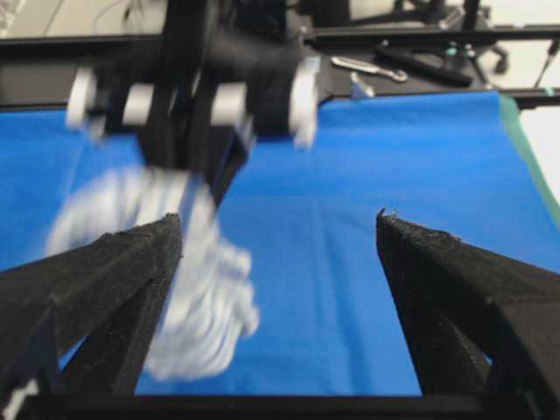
Between the point at (423, 306) and the point at (548, 238), the one that comes first in depth is the point at (423, 306).
The depth offset of the point at (39, 125) relative to the point at (446, 208) is 0.110 metres.
The camera sees the point at (415, 376) at a depth of 0.441 metres.
